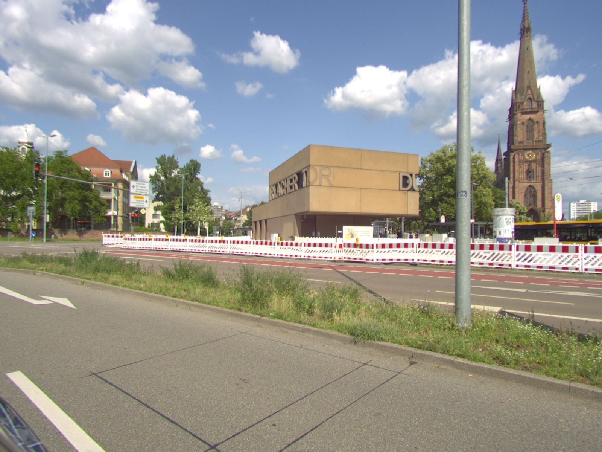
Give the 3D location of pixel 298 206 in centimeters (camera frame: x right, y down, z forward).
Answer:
(-21, -146, 2895)

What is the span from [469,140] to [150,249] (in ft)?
98.9

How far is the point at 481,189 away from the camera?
7232cm

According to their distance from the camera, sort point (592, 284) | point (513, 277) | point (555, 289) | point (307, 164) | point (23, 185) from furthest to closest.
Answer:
point (23, 185), point (307, 164), point (513, 277), point (592, 284), point (555, 289)

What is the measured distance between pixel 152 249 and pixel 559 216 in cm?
2807

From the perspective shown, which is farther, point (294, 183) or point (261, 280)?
point (294, 183)

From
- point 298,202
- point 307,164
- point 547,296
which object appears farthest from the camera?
point 298,202

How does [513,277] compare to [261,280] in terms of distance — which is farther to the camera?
[513,277]

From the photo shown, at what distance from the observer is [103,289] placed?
950 centimetres

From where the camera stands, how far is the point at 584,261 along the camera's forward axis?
1807cm

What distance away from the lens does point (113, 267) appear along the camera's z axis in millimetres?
12872

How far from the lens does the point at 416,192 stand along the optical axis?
96.5ft

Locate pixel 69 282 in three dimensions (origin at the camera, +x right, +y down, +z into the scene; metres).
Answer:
(-6.71, 1.58, 10.92)

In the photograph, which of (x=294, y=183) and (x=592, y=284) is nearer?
(x=592, y=284)

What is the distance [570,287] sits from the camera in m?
10.4

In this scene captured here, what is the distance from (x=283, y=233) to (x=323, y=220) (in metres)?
4.24

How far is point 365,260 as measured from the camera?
19602 mm

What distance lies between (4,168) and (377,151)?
264ft

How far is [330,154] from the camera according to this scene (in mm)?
27113

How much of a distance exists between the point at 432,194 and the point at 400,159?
177 ft

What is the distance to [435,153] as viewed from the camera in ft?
260

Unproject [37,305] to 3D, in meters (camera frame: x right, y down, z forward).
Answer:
(-5.37, 1.56, 7.67)

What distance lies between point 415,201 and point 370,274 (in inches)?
665
